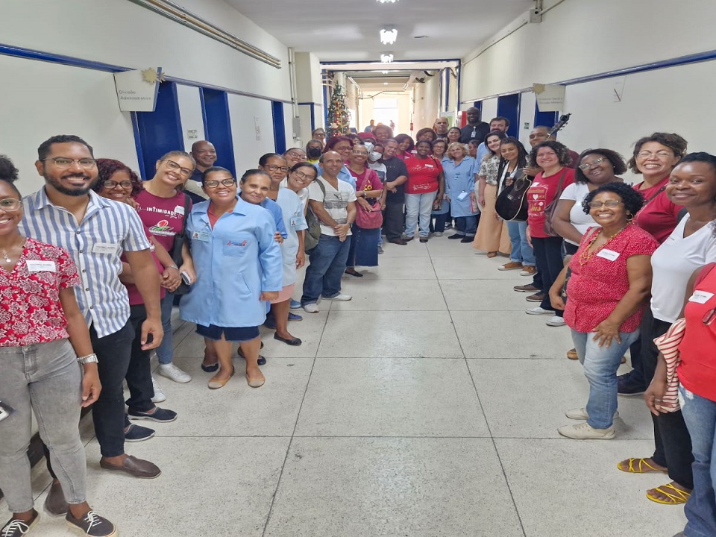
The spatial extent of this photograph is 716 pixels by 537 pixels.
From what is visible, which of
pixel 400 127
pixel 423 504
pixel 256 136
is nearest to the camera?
pixel 423 504

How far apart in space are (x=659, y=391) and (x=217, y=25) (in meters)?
6.03

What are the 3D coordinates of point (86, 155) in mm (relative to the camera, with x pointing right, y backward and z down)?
(-1077, -1915, -448)

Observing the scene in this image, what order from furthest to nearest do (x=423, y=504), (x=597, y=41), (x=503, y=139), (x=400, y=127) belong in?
(x=400, y=127) → (x=503, y=139) → (x=597, y=41) → (x=423, y=504)

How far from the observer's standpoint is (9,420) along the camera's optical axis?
1790mm

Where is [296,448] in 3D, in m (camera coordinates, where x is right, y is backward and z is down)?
(-0.32, -2.53, 0.95)

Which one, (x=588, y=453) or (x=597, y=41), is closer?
(x=588, y=453)

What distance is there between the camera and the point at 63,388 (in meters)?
1.86

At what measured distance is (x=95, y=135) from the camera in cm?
333

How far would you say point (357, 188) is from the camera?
4.93 metres

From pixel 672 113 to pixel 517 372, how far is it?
2.12 meters

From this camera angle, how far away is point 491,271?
5446 mm

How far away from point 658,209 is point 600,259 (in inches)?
20.6

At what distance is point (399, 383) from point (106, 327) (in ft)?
5.91

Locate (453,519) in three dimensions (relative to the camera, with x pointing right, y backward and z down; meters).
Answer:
(0.41, -2.05, 1.08)

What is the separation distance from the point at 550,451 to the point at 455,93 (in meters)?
12.6

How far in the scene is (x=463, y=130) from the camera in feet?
25.8

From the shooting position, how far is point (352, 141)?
534cm

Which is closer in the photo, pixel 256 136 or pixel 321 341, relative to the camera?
pixel 321 341

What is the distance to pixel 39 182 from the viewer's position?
8.93 feet

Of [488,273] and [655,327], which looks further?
[488,273]

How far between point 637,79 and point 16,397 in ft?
14.8

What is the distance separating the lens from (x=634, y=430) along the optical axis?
2.61 metres
